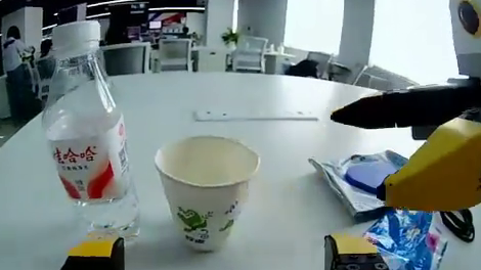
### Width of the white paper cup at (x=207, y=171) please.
about 6.2 cm

